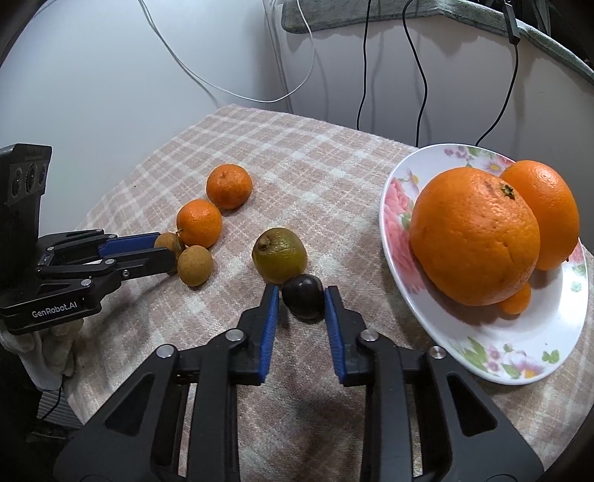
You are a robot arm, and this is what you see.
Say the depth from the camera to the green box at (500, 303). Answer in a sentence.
The camera can't see the green box from here.
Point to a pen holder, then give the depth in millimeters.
This image doesn't seem to have a pen holder in it.
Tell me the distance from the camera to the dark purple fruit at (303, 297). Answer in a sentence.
Relative to the camera, the dark purple fruit at (303, 297) sits at a depth of 112 mm.
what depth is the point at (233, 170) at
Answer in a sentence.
In camera coordinates, the point at (233, 170) has a depth of 175 mm.
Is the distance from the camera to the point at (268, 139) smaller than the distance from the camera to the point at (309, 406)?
no
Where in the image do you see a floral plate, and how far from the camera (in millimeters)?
(479, 345), 71 mm
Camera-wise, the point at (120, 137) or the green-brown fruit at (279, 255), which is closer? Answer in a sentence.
Of the point at (120, 137) and the green-brown fruit at (279, 255), the camera is closer to the green-brown fruit at (279, 255).
